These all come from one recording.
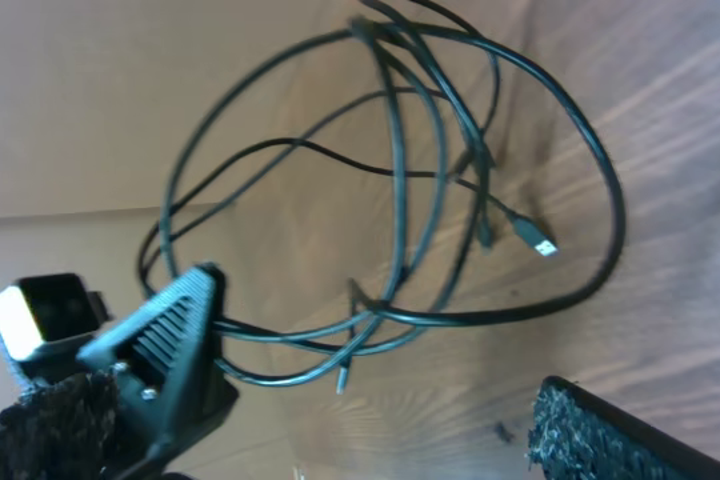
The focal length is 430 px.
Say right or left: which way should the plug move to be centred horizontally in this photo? left
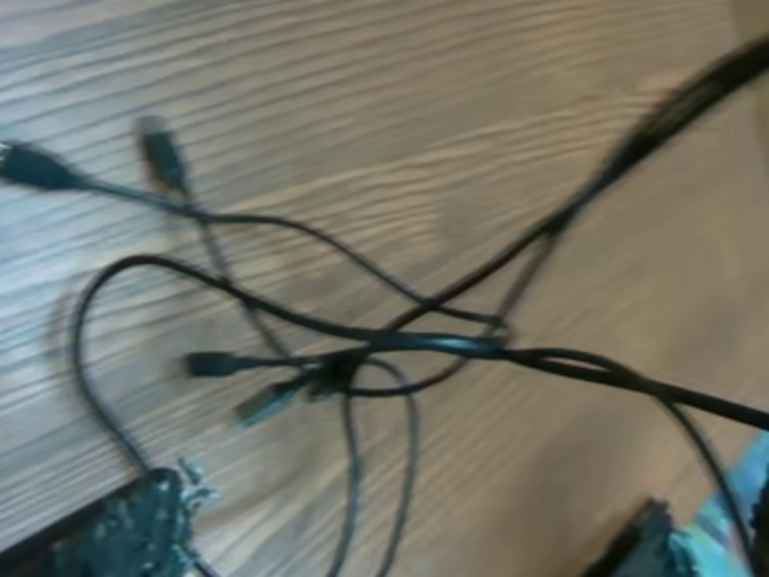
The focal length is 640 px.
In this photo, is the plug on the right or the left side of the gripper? left
